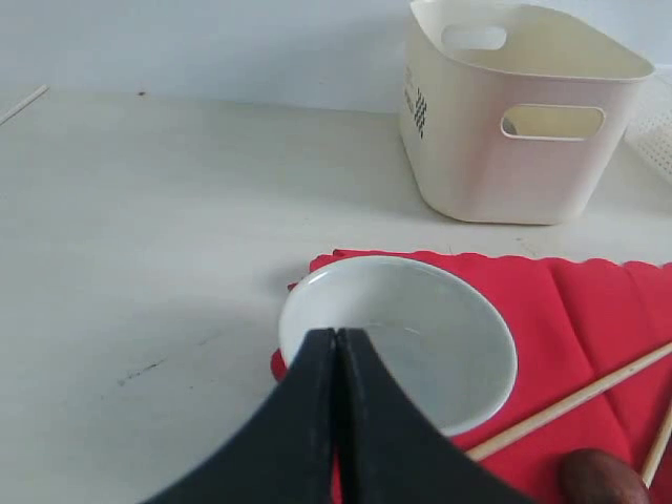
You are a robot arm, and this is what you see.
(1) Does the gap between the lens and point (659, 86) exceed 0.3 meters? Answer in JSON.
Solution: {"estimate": true}
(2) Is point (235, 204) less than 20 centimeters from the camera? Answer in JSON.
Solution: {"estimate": false}
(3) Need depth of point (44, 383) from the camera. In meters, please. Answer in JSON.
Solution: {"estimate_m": 0.305}
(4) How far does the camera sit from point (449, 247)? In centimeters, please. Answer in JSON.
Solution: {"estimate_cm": 43.8}
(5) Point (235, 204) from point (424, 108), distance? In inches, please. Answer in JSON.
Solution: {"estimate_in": 7.5}
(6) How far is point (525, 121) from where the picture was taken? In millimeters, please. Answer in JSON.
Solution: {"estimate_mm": 601}
